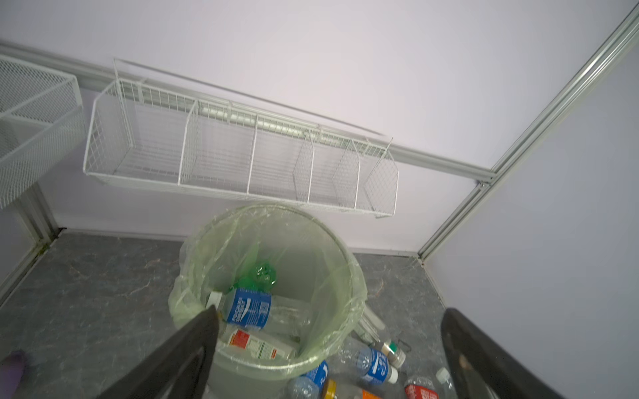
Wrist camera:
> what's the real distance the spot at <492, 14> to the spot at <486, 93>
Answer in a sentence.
The straight-line distance between the spot at <492, 14> and the spot at <486, 93> is 6.5 in.
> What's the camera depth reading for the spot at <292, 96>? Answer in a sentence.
Relative to the camera, the spot at <292, 96> sits at a depth of 18.8 in.
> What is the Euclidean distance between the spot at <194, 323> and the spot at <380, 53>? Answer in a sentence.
Between the spot at <194, 323> and the spot at <380, 53>, the distance is 20.5 in.
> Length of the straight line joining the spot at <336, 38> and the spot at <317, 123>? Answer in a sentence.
The real-world distance between the spot at <336, 38> and the spot at <317, 123> is approximately 6.3 in.
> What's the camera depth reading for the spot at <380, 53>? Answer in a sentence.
The spot at <380, 53> is at a depth of 18.1 in.
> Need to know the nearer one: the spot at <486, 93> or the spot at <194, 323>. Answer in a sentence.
In the comparison between the spot at <486, 93> and the spot at <194, 323>, the closer to the camera is the spot at <194, 323>.
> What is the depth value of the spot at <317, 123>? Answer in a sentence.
The spot at <317, 123> has a depth from the camera of 20.7 in.
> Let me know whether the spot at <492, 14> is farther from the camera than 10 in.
yes
